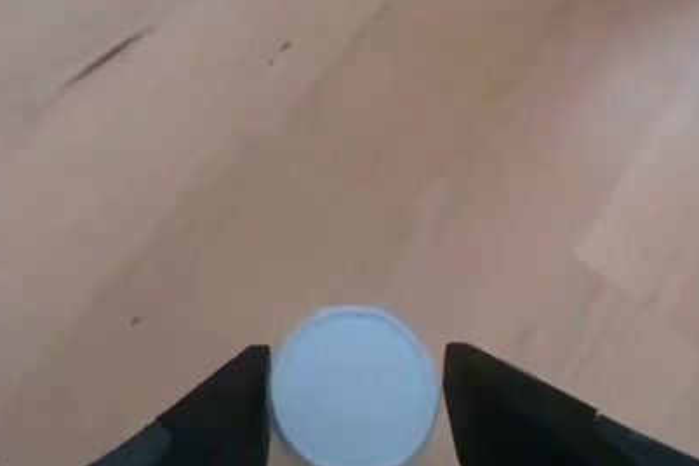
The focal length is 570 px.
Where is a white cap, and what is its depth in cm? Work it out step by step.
Position in the image: (355, 379)
Edge pixels: (294, 331), (416, 453)
Size in the image = √((416 − 294)² + (453 − 331)²) = 173 px
True size ≈ 2.6 cm
Distance = focal length × true size ÷ size in the image = 570 × 2.6 ÷ 173 = 8.6 cm
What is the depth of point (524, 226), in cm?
16.9
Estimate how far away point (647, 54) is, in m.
0.193
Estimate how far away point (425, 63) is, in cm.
18.3
